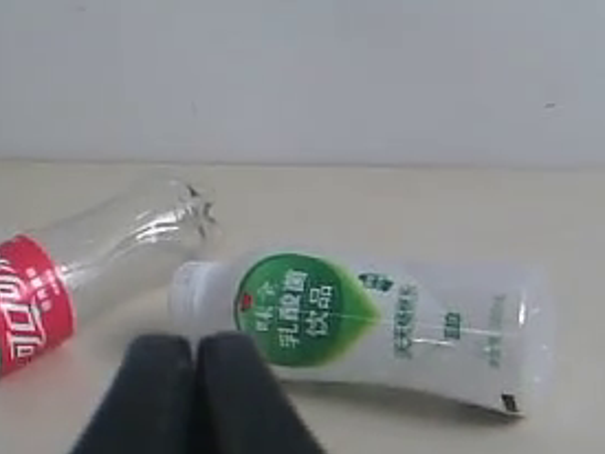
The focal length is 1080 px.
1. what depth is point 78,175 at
It's roughly 81.7 cm from the lens.
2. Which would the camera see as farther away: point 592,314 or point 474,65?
It would be point 474,65.
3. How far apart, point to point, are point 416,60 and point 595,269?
Looks like 19.0 cm.
